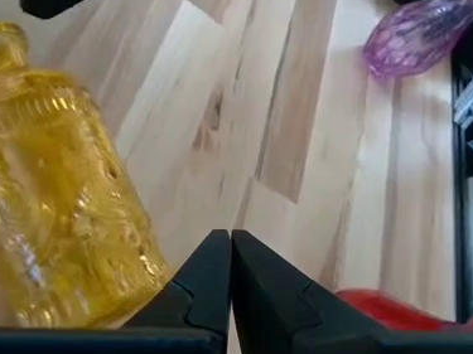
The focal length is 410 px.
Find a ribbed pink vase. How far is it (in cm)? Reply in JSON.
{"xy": [414, 37], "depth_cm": 35.2}
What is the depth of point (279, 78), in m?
0.318
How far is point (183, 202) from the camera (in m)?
0.240
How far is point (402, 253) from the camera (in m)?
0.330
